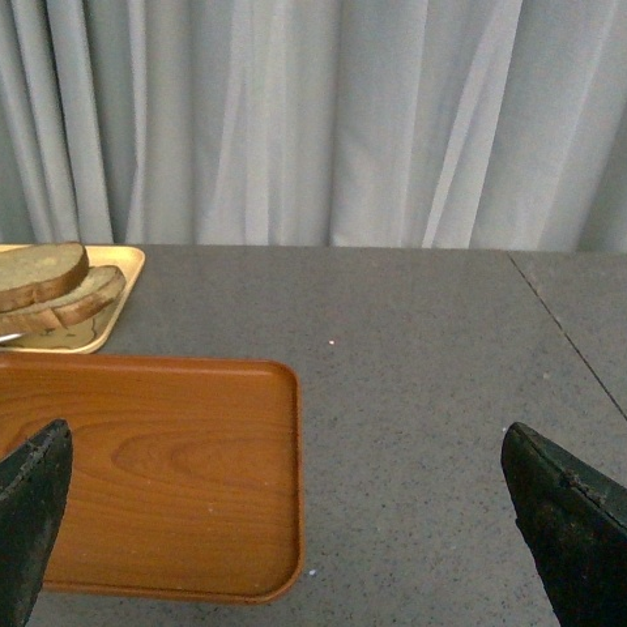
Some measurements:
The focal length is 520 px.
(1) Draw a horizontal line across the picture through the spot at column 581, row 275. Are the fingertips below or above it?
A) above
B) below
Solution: B) below
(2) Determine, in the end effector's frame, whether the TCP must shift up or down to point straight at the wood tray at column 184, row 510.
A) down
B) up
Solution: A) down
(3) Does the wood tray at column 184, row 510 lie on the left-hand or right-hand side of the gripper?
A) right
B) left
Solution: B) left
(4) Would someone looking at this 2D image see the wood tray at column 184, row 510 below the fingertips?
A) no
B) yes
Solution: B) yes
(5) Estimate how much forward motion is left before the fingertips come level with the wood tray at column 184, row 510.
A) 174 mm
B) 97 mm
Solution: A) 174 mm
